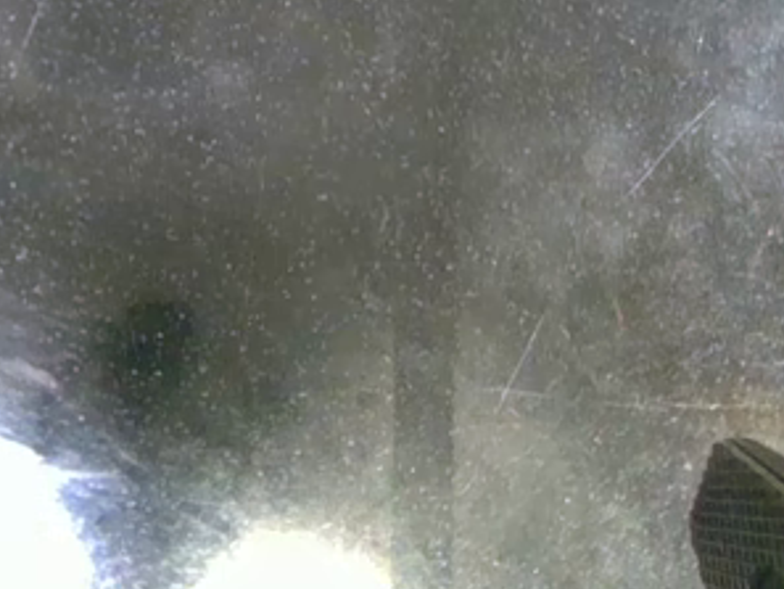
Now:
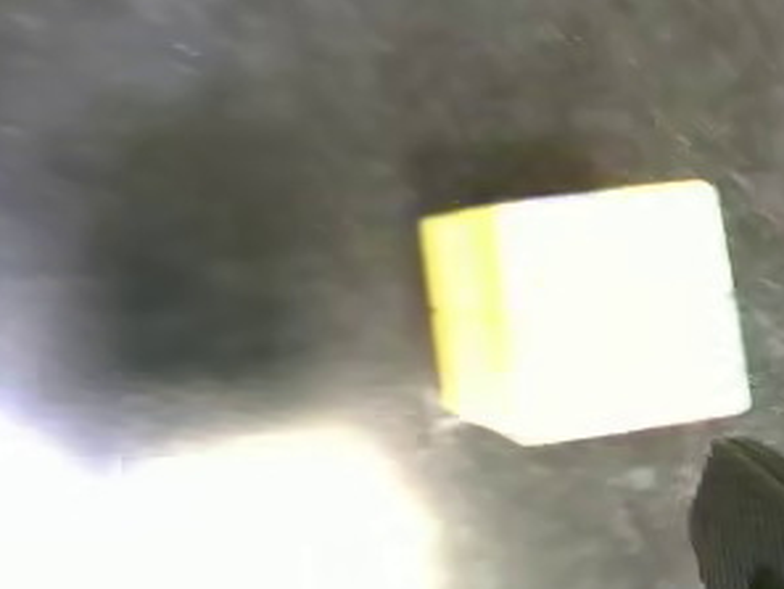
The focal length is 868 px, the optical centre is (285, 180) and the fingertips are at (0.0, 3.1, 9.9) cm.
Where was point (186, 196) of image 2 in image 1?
[617, 335]
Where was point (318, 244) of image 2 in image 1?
[716, 393]
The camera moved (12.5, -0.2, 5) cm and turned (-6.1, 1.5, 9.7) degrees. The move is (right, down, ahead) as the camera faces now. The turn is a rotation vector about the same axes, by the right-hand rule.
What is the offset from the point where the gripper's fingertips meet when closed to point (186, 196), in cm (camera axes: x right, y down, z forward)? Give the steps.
Same point in image 1: (617, 335)
Lens distortion: small
Without the rotation = (617, 335) rotated by (6.1, -1.5, -9.7) degrees = (601, 186)
Disparity in x = 601 - 186 = 415 px
Pixels from centre = 601 - 285 = 316 px
Depth = (focal length * move right - pixels from centre * move ahead) / disparity = (868 * 12.5 - 316 * 5) / 415 = (10850 - 1580) / 415 = 9270 / 415 = 22.3 cm
Right of the camera = (x - centre x) * depth / focal length = (186 - 285) * 22.3 / 868 = -2.5 cm
Down from the camera = (y - centre y) * depth / focal length = (196 - 180) * 22.3 / 868 = 0.4 cm
Offset = (right, down, depth) - fingertips = (-2.5, 0.4, 22.3) - (0.0, 3.1, 9.9) = (-2.5, -2.7, 12.4) cm
If I closed now, would that point be between the fingertips? no
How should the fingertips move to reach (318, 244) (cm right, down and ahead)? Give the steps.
Same point in image 1: (716, 393)
Lens distortion: small
Without the rotation = (716, 393) rotated by (6.1, -1.5, -9.7) degrees = (703, 225)
Disparity in x = 703 - 318 = 385 px
Pixels from centre = 703 - 285 = 418 px
Depth = (focal length * move right - pixels from centre * move ahead) / disparity = (868 * 12.5 - 418 * 5) / 385 = (10850 - 2090) / 385 = 8760 / 385 = 22.8 cm
Right of the camera = (x - centre x) * depth / focal length = (318 - 285) * 22.8 / 868 = 0.9 cm
Down from the camera = (y - centre y) * depth / focal length = (244 - 180) * 22.8 / 868 = 1.7 cm
Offset = (right, down, depth) - fingertips = (0.9, 1.7, 22.8) - (0.0, 3.1, 9.9) = (0.9, -1.4, 12.9) cm
If I closed now, would that point be between the fingertips? no
